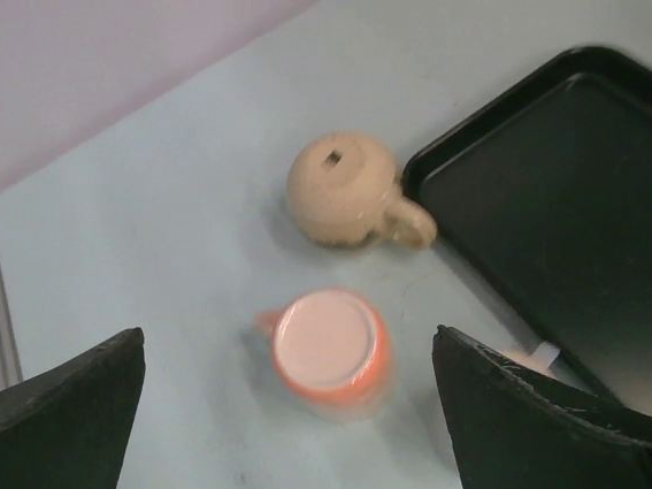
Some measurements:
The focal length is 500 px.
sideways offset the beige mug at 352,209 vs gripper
Estimate: 49 millimetres right.
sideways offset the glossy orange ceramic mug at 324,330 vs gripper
Estimate: 23 millimetres right.
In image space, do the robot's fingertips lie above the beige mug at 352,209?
No.
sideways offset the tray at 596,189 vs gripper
Estimate: 264 millimetres right.
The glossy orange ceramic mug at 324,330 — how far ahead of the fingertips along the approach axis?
About 111 millimetres.
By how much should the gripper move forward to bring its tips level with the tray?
250 millimetres ahead.
